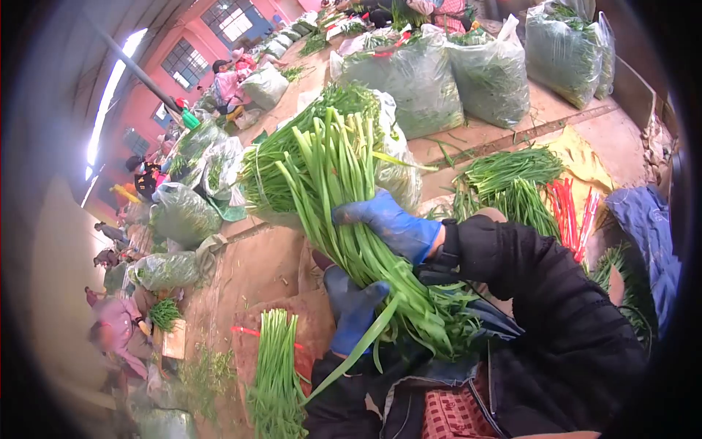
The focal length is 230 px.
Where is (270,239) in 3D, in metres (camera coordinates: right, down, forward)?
(-0.465, 0.204, 1.335)

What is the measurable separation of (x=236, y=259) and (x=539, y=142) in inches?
77.82

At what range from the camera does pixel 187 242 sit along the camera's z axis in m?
1.376

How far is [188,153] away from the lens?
213.8cm

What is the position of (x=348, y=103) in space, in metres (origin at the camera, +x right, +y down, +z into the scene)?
(0.010, -0.279, 0.564)

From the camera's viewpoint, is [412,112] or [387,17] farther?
[387,17]

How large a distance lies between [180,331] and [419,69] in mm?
2421

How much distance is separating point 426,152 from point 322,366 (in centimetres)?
108.7

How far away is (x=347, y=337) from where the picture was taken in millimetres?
276

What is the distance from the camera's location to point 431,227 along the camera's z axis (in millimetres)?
268

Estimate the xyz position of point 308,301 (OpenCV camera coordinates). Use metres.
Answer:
(-0.106, 0.270, 0.596)

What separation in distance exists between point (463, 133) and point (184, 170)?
2.670 metres

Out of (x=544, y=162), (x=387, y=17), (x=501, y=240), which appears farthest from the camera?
(x=387, y=17)

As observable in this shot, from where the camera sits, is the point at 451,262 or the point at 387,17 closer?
the point at 451,262

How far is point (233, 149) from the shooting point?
186.5cm

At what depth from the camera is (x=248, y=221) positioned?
1.499m

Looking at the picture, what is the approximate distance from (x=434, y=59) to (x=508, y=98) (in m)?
0.423

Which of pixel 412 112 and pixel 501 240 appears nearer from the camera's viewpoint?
pixel 501 240

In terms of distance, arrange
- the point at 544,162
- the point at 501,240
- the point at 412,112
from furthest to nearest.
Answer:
the point at 412,112, the point at 544,162, the point at 501,240

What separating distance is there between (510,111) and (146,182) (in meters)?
3.125

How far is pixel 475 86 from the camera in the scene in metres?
0.866

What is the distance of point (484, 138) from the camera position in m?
0.995

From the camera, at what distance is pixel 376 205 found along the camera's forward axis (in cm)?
28.1
